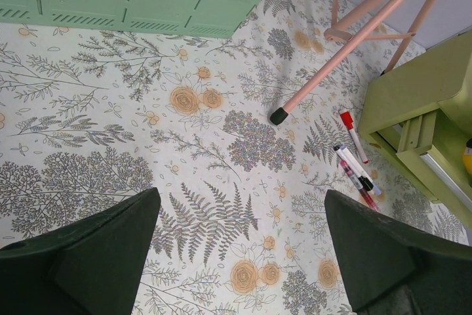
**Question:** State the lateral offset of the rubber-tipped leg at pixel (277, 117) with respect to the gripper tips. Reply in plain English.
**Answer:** 0.051 metres to the right or so.

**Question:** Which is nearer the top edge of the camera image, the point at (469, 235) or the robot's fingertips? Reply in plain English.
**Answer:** The robot's fingertips are closer to the top edge than the point at (469, 235).

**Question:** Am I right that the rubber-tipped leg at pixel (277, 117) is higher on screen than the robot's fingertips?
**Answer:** Yes.

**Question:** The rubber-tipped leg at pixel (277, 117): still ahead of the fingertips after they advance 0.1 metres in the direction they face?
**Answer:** Yes

